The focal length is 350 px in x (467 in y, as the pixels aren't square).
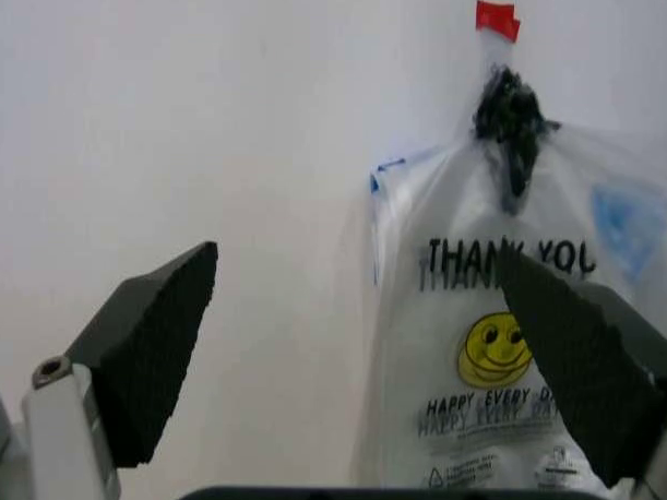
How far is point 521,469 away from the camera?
0.460 metres

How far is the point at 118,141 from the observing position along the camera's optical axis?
37.9 cm

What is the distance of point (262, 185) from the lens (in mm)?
410

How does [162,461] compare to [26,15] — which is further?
[162,461]

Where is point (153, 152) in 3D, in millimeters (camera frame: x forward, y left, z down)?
(387, 200, -81)

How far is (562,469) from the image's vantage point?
46.3 cm

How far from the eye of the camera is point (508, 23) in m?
0.434

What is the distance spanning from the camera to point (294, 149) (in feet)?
1.349

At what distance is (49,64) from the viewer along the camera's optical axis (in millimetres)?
360

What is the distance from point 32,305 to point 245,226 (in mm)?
246

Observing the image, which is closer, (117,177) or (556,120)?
(117,177)

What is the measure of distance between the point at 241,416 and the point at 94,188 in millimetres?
262

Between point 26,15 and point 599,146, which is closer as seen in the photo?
point 26,15

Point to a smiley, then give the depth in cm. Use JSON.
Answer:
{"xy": [493, 349], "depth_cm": 44.4}

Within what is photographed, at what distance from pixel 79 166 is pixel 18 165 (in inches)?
2.38

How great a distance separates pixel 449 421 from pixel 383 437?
0.288 feet

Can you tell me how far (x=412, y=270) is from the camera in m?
0.397

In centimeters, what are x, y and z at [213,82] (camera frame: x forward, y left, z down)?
(38.9, 13.3, -13.9)
